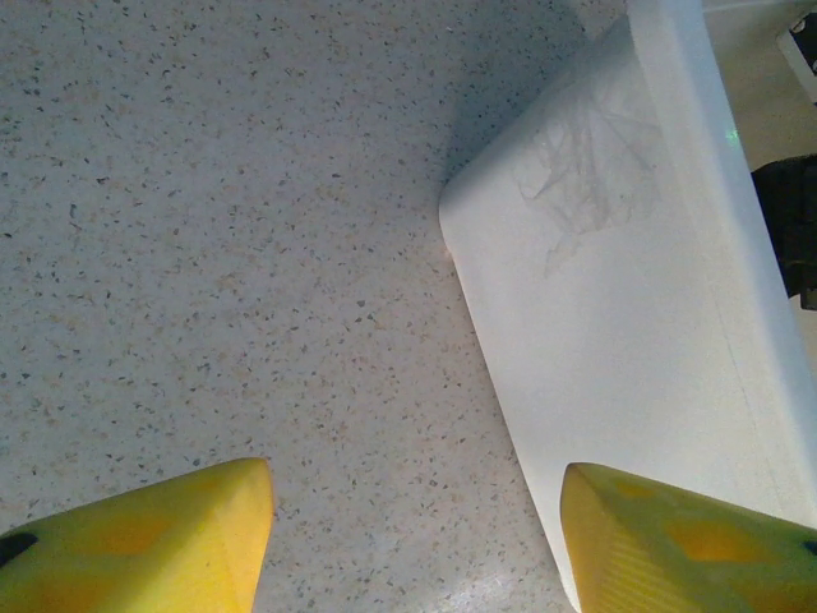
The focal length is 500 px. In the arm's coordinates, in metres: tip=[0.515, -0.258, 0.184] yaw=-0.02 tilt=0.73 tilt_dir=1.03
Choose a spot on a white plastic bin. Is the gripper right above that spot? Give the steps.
White plastic bin: at (608, 243)
Where the gripper would land: (281, 418)
Offset right in the picture ≈ 0.089 m
Offset up in the picture ≈ 0.067 m
Picture right, in the arm's axes = (cos(yaw), sin(yaw)) = (cos(-0.02), sin(-0.02)) = (1.000, -0.020)
Picture up, in the arm's axes = (-sin(yaw), cos(yaw)) = (0.020, 1.000)
Move = offset right · picture right + offset up · picture up = 0.089 · (1.000, -0.020) + 0.067 · (0.020, 1.000) = (0.090, 0.065) m
Goal = tip + move = (0.515, -0.258) + (0.090, 0.065) = (0.605, -0.193) m
Length of the move = √(0.090² + 0.065²) = 0.111 m
Lined up (within 0.02 m)? 0.111 ≥ 0.02, so no
